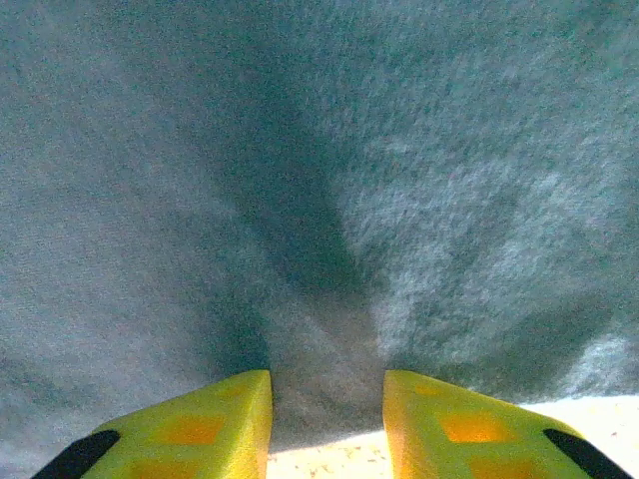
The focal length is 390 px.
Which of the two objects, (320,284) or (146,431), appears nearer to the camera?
(146,431)

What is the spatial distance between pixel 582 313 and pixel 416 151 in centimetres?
5.2

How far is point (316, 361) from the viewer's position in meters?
0.095

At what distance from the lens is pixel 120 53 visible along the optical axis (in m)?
0.072

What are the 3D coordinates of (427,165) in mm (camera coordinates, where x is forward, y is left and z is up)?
(75, -20, 15)

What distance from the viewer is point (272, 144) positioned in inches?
2.98

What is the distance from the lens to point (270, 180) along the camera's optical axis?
0.079 meters

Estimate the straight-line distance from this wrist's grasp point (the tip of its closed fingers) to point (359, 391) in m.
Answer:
0.010

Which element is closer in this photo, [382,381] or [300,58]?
[300,58]

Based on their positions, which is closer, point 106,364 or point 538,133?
point 538,133

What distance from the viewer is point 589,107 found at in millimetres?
69

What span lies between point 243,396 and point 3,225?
0.067 m

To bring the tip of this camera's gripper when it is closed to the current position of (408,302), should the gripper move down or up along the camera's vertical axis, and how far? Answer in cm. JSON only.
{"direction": "up", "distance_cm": 2.1}

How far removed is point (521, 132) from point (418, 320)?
0.044m

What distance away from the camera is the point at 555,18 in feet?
0.210

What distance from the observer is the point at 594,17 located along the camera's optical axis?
0.063m

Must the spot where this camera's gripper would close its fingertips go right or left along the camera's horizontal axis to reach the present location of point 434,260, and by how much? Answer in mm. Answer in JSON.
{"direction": "right", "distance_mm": 23}

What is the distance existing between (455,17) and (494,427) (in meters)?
0.071

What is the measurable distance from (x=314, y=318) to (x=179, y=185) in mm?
41

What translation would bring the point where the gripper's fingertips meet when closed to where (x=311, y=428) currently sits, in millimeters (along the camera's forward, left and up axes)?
(10, 4, -14)

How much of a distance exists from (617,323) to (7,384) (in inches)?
6.04

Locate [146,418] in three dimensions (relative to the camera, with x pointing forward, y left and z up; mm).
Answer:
(68, 30, -31)

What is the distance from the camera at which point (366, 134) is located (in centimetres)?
7.4

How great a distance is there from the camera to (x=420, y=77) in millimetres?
69

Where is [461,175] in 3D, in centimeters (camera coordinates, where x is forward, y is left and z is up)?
(7.5, -2.7, 1.3)
